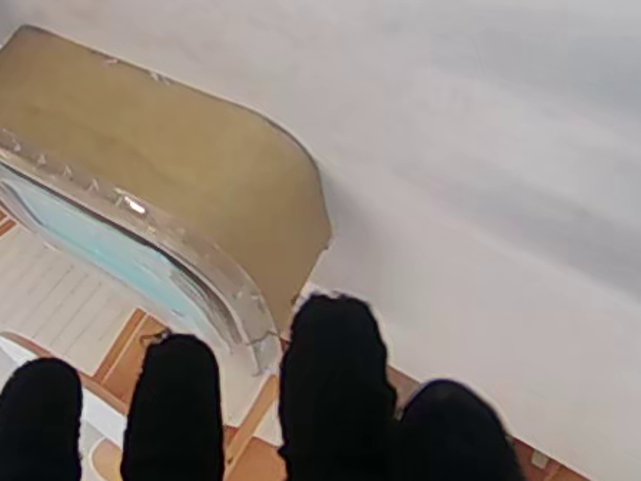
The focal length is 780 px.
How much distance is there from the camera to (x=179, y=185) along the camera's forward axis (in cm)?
25.5

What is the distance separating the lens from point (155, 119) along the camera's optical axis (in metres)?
0.265

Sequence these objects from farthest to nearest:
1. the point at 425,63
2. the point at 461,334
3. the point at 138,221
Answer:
the point at 461,334 > the point at 138,221 > the point at 425,63

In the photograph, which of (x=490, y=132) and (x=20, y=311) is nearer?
(x=490, y=132)

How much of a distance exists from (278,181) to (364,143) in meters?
0.034

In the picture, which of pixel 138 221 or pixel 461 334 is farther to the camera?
pixel 461 334

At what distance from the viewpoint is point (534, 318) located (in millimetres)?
288

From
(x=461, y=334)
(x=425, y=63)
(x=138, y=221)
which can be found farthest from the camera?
(x=461, y=334)

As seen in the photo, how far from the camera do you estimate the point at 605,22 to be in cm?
16.9

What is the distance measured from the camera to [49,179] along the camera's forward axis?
0.259 m

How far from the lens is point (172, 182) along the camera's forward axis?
10.04 inches

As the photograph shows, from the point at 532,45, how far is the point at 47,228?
0.227 meters

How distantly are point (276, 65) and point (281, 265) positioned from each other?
0.072 m

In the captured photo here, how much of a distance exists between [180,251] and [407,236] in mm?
82

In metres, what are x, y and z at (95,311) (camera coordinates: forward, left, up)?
(0.543, 0.161, -0.049)

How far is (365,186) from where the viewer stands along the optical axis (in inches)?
10.57

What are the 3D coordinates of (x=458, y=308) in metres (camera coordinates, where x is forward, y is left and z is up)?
(0.313, -0.048, -0.026)

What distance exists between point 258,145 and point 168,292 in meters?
0.067

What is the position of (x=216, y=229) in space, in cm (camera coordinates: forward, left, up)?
(25.3, 3.4, 0.4)

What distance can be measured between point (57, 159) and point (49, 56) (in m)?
0.048

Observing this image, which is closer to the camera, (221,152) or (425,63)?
(425,63)

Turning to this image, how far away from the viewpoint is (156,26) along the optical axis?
0.810 feet

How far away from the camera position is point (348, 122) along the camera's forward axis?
0.793ft
